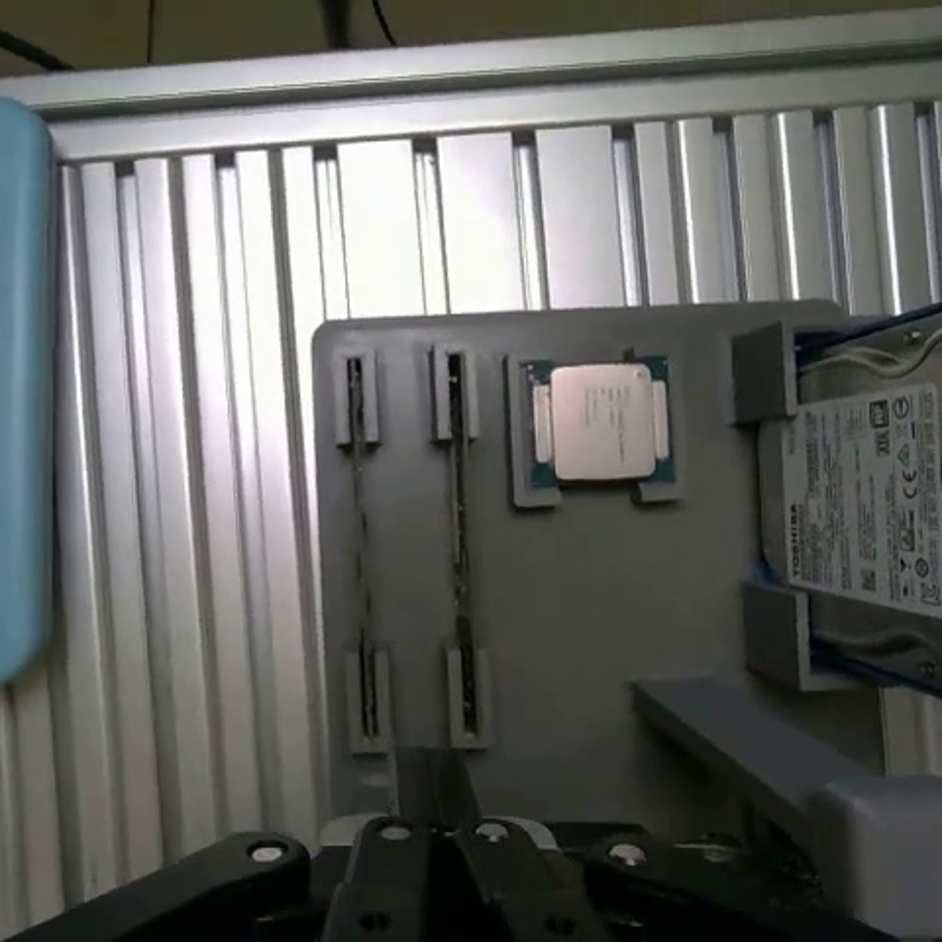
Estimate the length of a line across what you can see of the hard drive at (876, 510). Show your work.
True span ≈ 10.8 cm
Edge pixels: (876, 320), (876, 676)
Span in pixels = 676 − 320 = 356 px
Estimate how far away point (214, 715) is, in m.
0.30
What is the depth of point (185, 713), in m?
0.30
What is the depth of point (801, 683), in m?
0.26
